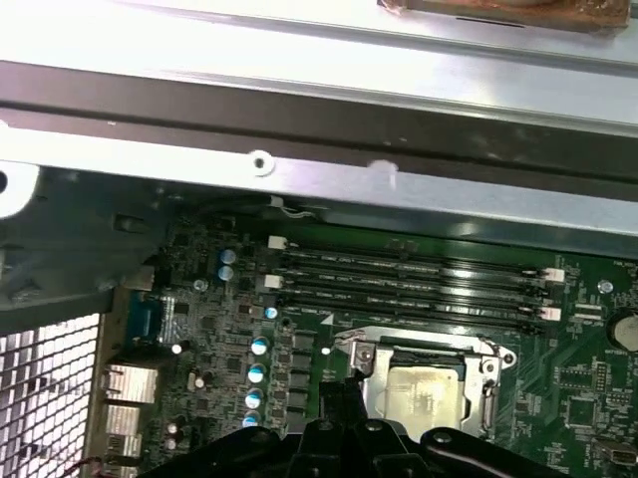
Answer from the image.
1. Quick one: depth of the surface at (x=147, y=83)? No need to be exact. Answer in a sentence.
From the viewpoint of this photo, the surface at (x=147, y=83) is 7 centimeters away.
2. Quick one: depth of the silver cpu cover at (x=420, y=345)? No need to be exact. Answer in a sentence.
From the viewpoint of this photo, the silver cpu cover at (x=420, y=345) is 22 centimeters away.
3. Quick one: depth of the surface at (x=144, y=343)? No need to be exact. Answer in a sentence.
From the viewpoint of this photo, the surface at (x=144, y=343) is 21 centimeters away.
4. Quick one: depth of the surface at (x=428, y=307)? No need to be exact. Answer in a sentence.
From the viewpoint of this photo, the surface at (x=428, y=307) is 22 centimeters away.
5. Quick one: depth of the surface at (x=189, y=417)? No need to be exact. Answer in a sentence.
From the viewpoint of this photo, the surface at (x=189, y=417) is 22 centimeters away.
6. Quick one: depth of the surface at (x=145, y=113)? No need to be exact. Answer in a sentence.
From the viewpoint of this photo, the surface at (x=145, y=113) is 7 centimeters away.
